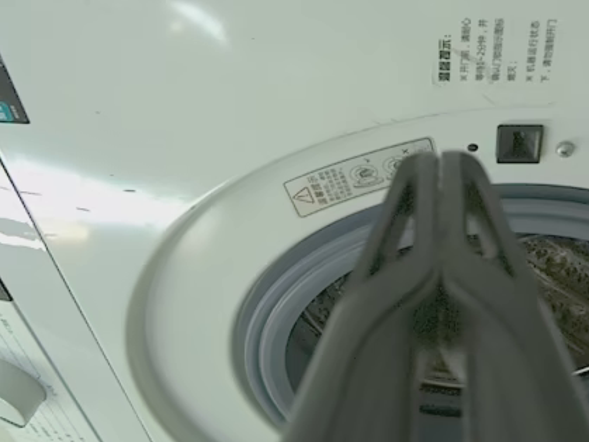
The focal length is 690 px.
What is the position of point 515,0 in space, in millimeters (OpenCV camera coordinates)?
(83, -84, 247)

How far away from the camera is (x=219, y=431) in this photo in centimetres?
55.6

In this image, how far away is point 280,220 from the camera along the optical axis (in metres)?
0.383

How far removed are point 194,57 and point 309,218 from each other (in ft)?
0.395

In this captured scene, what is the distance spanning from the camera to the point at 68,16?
28.7cm

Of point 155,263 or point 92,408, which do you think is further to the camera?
point 92,408

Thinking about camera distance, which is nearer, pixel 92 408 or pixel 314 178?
pixel 314 178

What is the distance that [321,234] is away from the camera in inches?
15.21

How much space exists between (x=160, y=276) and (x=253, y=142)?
13.2 cm

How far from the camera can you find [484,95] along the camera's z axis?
10.98 inches

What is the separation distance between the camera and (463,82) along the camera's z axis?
27.7 cm

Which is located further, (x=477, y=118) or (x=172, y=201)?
(x=172, y=201)

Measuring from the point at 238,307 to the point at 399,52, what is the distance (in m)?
0.221

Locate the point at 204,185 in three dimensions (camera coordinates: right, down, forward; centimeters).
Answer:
(-4.2, -1.8, 34.5)

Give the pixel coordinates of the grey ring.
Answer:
(266, 338)

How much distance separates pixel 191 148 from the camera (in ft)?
1.076

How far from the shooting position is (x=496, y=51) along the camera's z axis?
0.264 meters

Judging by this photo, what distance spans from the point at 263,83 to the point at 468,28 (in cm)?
9.0
